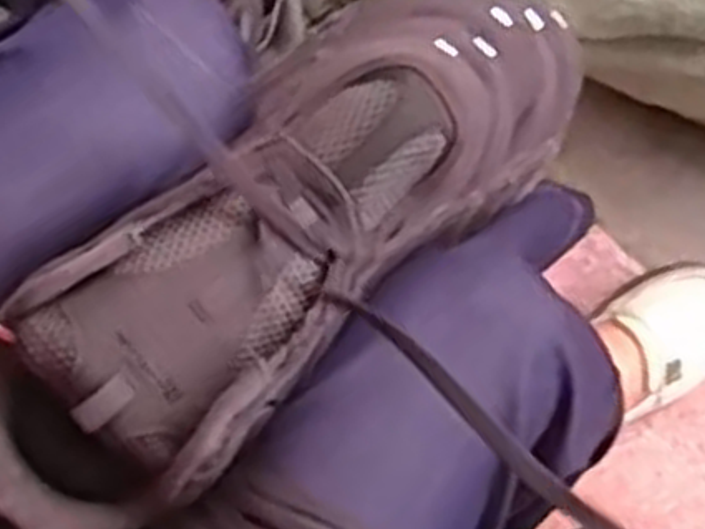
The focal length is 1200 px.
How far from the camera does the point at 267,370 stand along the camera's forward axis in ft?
1.447

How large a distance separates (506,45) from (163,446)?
0.231m

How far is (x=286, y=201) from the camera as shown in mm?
453

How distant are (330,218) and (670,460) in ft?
1.857

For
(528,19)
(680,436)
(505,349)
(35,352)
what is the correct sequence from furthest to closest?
1. (680,436)
2. (528,19)
3. (505,349)
4. (35,352)

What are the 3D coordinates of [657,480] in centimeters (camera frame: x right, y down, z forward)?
(23.3, 16.5, 93.9)

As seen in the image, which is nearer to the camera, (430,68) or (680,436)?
(430,68)

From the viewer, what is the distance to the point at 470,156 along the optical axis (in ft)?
1.605

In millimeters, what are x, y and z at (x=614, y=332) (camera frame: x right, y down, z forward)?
(185, 48, 864)

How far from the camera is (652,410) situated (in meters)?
0.916

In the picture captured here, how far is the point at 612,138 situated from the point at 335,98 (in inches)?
21.40

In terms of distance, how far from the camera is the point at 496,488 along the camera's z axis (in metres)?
0.475

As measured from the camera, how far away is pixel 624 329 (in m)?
0.865

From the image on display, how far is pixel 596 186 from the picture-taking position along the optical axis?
3.167ft

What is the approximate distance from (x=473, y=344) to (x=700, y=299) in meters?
0.490

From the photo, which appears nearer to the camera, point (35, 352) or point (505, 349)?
point (35, 352)

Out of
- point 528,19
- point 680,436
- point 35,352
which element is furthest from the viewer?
point 680,436

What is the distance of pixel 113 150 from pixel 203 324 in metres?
0.076

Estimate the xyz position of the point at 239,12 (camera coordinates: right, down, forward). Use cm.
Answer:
(-6.3, -14.0, 66.2)

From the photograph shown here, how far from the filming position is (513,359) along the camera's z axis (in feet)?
1.551

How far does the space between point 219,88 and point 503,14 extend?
0.146 metres

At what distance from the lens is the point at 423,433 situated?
45.3cm

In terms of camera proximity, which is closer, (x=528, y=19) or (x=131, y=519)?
(x=131, y=519)
